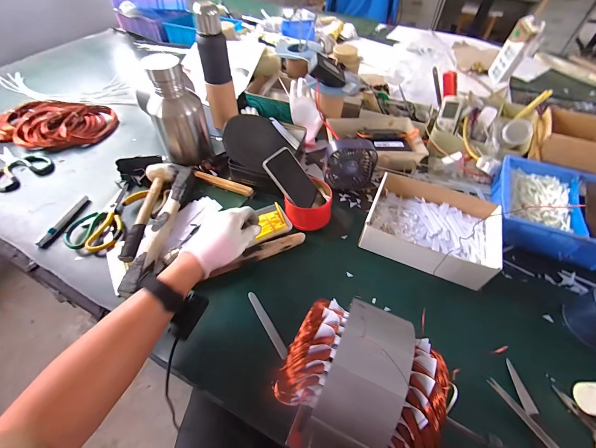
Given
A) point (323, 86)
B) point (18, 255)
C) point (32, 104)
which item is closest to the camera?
point (18, 255)

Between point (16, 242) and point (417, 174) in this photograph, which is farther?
point (417, 174)

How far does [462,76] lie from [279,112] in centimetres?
80.5

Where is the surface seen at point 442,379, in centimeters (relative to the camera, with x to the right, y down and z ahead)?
(14.3, 15.3, 27.8)

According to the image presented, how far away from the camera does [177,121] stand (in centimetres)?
65.6

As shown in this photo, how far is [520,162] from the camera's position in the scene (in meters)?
0.665

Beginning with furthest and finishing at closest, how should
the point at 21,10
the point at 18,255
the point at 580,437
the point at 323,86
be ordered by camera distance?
the point at 21,10, the point at 323,86, the point at 18,255, the point at 580,437

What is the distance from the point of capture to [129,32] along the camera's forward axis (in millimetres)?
1294

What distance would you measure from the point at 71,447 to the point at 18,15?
193.0cm

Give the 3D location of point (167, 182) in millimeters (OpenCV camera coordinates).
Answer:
(-313, -100, 668)

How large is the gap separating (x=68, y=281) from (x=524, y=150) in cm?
107.7

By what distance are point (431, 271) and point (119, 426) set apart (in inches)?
47.13

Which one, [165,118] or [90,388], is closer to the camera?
[90,388]

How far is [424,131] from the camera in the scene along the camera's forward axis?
82.1 centimetres

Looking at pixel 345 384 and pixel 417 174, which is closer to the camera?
pixel 345 384

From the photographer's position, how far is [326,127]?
31.13 inches

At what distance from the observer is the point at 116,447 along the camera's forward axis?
968 millimetres

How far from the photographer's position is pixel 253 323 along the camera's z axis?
48.8cm

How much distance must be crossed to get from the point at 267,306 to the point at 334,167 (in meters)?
0.380

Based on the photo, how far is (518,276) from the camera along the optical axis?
56.2cm

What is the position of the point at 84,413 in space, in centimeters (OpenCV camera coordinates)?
(-24.1, 21.3, 31.2)

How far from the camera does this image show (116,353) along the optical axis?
1.094 feet

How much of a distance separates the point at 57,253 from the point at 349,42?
4.785ft
